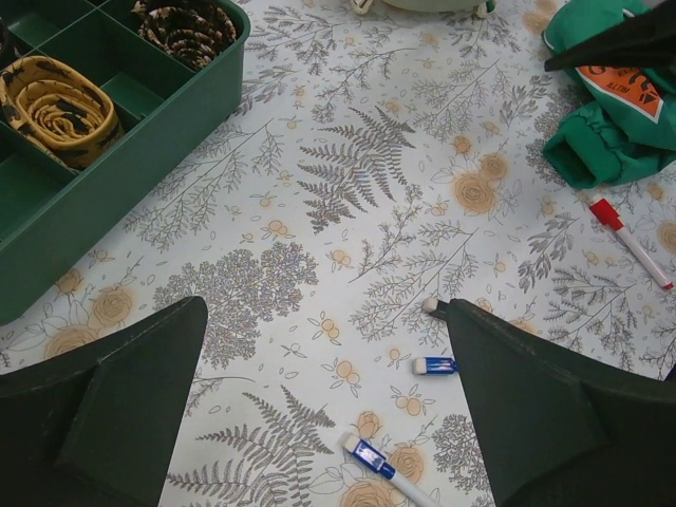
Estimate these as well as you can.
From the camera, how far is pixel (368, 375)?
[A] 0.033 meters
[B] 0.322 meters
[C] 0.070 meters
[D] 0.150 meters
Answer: [B]
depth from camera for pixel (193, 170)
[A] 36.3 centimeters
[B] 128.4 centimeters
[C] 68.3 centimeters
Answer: [A]
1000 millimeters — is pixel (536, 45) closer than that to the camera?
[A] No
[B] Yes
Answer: [B]
